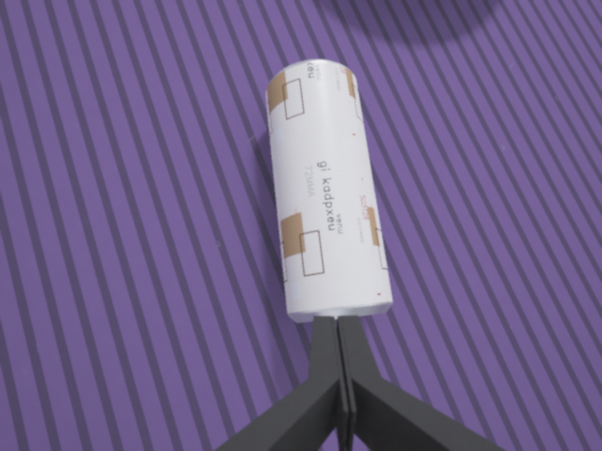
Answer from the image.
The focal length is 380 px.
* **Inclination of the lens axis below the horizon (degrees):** 73
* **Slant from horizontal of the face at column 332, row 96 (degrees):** 10
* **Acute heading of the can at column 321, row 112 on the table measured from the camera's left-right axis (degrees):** 84
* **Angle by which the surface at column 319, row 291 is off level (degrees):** 32
